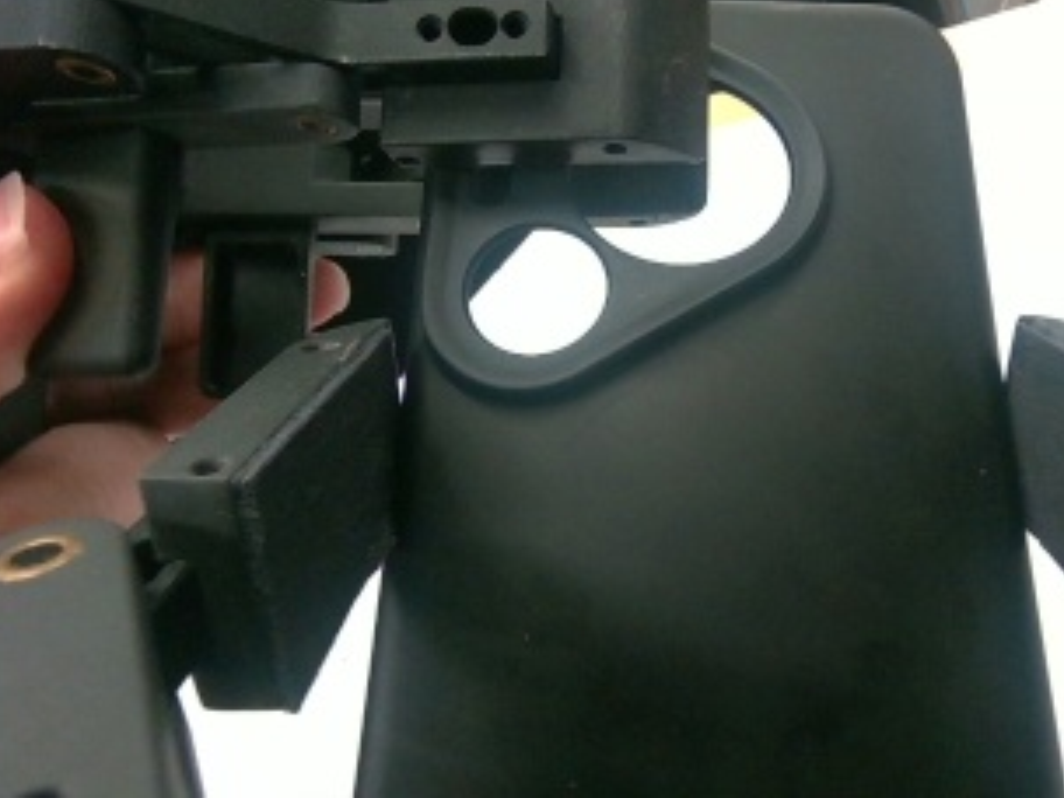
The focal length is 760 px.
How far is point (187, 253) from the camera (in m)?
0.128
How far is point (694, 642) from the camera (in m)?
0.079
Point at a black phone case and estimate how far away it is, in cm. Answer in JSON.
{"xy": [705, 607], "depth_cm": 8.0}
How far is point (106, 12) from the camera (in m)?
0.074
